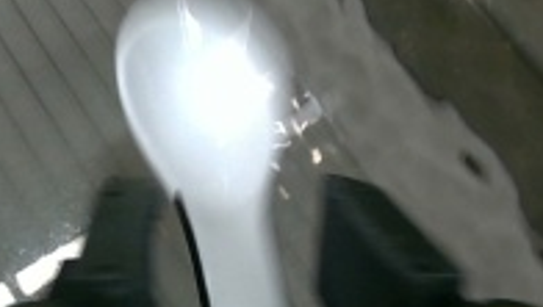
Comparing the surface at (355, 6) and the surface at (84, 197), the more distant object is the surface at (355, 6).
When the surface at (419, 183) and the surface at (59, 131) are compared by camera distance, the farther is the surface at (419, 183).
Looking through the camera, the surface at (101, 156) is about 18.0 cm away.
The surface at (355, 62) appears at a camera distance of 22.2 cm.
The range from the camera to the surface at (106, 302) is 6.9 cm.
Straight-line distance, the surface at (84, 197) to the surface at (355, 62): 10.8 cm.
